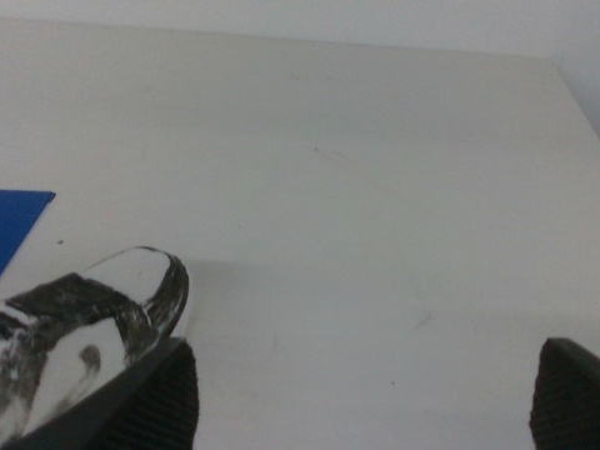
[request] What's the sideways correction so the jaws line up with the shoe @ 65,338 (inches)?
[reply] It's 4.4 inches left.
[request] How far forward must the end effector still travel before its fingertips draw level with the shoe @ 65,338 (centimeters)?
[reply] 8.9 centimeters ahead.
